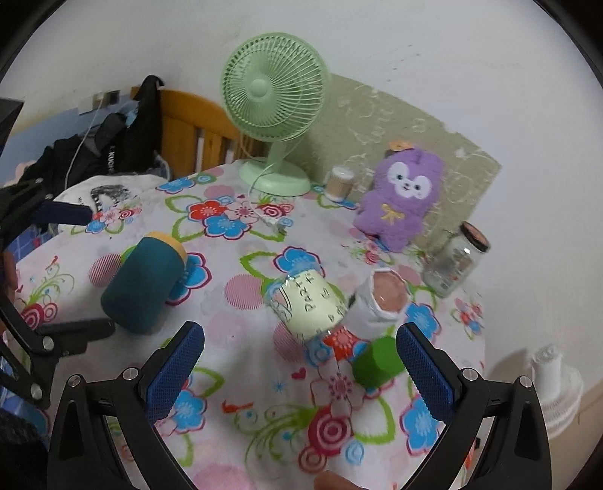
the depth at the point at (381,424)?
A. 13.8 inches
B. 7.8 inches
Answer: B.
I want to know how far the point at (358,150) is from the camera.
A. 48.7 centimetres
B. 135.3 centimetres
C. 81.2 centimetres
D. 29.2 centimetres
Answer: A.
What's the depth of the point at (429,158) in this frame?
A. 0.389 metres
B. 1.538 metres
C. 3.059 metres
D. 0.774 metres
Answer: A.
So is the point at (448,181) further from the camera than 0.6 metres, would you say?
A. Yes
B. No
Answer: B.
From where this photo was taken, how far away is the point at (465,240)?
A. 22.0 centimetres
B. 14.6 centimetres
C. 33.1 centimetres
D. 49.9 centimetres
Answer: C.
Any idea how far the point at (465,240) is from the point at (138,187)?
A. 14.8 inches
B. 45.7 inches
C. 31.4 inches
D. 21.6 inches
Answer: C.
